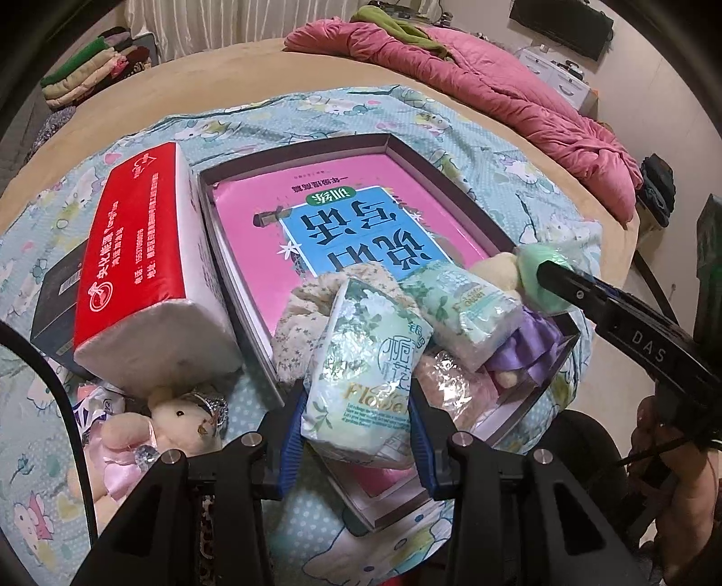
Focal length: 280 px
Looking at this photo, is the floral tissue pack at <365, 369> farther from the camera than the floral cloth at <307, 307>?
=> No.
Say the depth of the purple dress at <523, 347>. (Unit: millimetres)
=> 155 millimetres.
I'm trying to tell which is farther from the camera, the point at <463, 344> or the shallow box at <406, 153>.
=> The shallow box at <406, 153>.
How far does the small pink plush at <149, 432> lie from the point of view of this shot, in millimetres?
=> 101 millimetres.
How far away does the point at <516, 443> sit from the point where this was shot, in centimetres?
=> 16.9 centimetres.
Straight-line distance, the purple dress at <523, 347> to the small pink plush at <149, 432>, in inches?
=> 8.7 inches.
